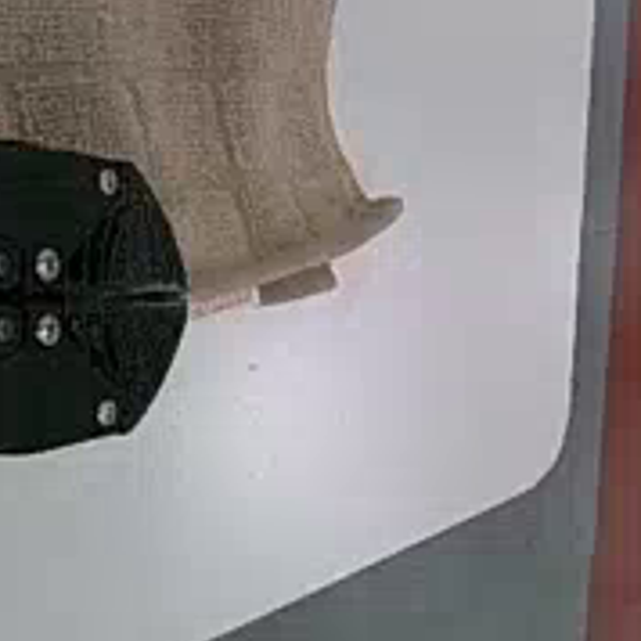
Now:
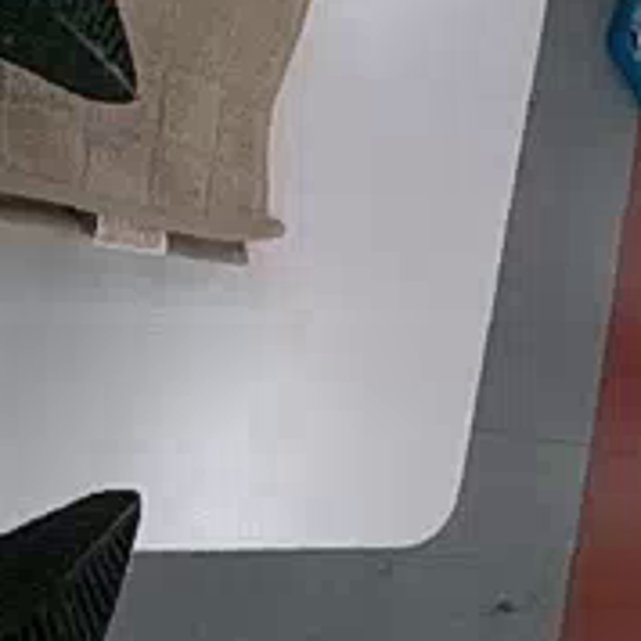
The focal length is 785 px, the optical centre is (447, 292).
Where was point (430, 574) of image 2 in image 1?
hidden
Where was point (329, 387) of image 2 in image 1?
[443, 362]
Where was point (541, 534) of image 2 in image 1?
[578, 321]
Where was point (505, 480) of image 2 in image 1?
hidden
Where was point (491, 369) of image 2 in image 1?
hidden
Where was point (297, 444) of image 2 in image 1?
[422, 433]
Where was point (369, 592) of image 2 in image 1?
hidden
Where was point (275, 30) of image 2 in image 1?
out of view
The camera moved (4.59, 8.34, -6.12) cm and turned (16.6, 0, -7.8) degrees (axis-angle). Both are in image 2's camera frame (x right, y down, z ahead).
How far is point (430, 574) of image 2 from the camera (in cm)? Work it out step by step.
In image 1: hidden, so can't triangulate
Estimated depth ≈ 168.6 cm
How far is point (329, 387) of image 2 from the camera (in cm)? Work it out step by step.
In image 1: (443, 362)
Lens distortion: small
Corrected for the turn = (443, 362) rotated by (-16.6, 0, 7.8) degrees = (416, 602)
Disparity in y = 602 - 387 = 215 px
Pixels from centre = 602 - 292 = 310 px
Depth = (focal length · move down - pixels from centre · move ahead) / disparity = (785 · 8.34 - 310 · (-6.12)) / 215 = (6546.9 - (-1897.2)) / 215 = 8444.1 / 215 = 39.3 cm
